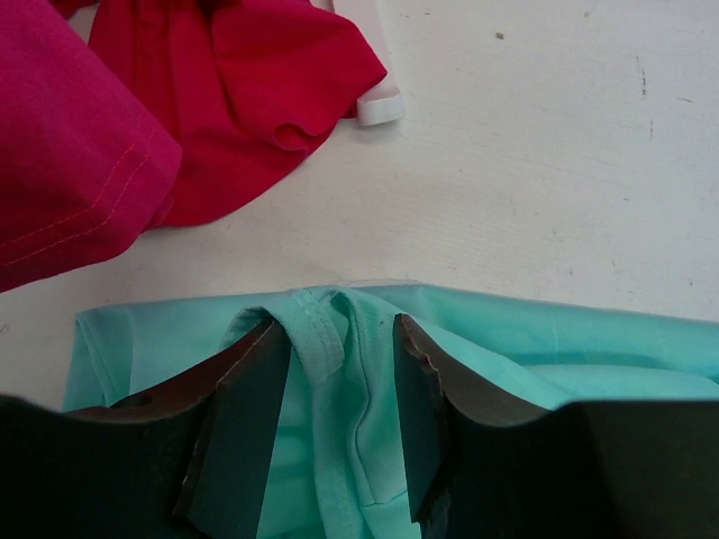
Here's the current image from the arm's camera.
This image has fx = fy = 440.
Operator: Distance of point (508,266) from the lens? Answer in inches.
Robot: It's about 11.0 inches away.
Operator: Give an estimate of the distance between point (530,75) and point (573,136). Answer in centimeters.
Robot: Roughly 5.4 centimeters.
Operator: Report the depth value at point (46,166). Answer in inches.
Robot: Depth: 4.2 inches.
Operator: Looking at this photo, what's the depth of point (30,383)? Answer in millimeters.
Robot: Roughly 243 millimeters.
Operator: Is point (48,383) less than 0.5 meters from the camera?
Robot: yep
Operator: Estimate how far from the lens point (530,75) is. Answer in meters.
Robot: It's about 0.313 meters away.
